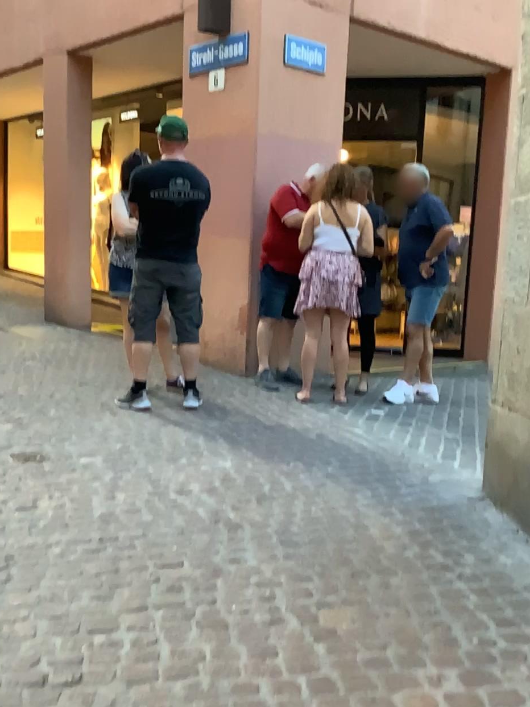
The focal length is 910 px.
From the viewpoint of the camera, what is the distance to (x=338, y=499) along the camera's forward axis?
4019mm

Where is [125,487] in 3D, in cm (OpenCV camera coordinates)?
(-63, 60, 405)

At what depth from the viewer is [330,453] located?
4.80 metres

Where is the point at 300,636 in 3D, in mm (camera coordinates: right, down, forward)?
(106, 840, 2649)

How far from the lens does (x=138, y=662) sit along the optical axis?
8.00 feet

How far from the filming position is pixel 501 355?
392 cm

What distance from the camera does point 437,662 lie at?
8.26 ft

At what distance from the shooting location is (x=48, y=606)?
2.77m

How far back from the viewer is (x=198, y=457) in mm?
4591

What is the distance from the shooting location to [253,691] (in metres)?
2.31

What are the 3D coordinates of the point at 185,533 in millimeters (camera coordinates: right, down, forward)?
(-310, 703, 3491)

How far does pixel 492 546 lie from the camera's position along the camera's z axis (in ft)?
11.6
